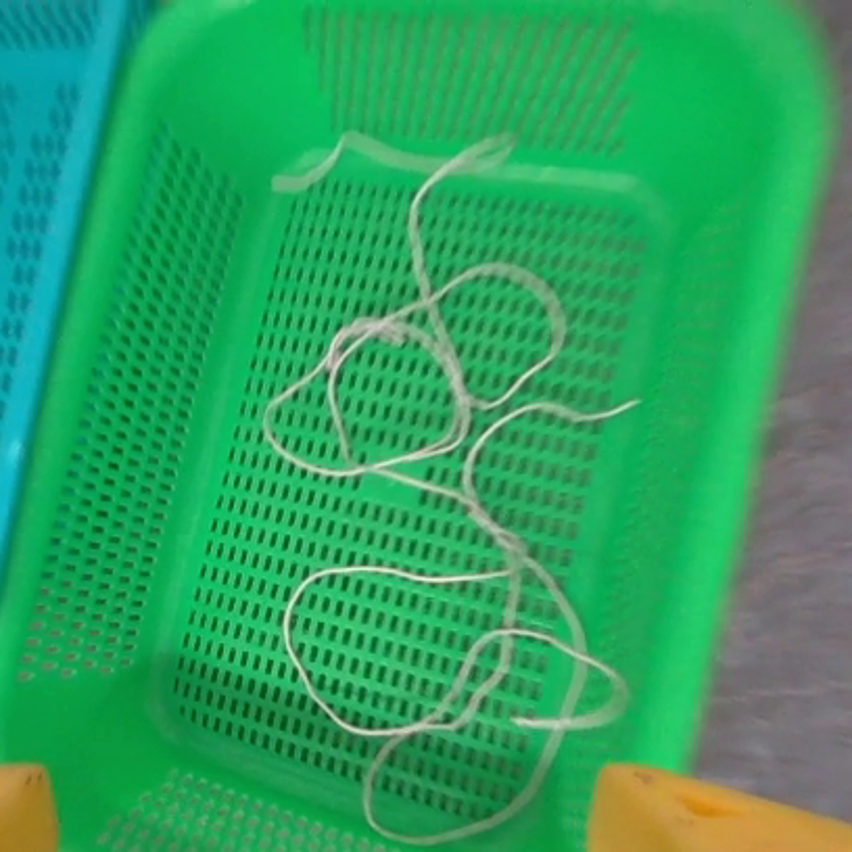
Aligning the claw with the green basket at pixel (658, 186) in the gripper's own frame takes 0.145 m to the right and 0.039 m up.
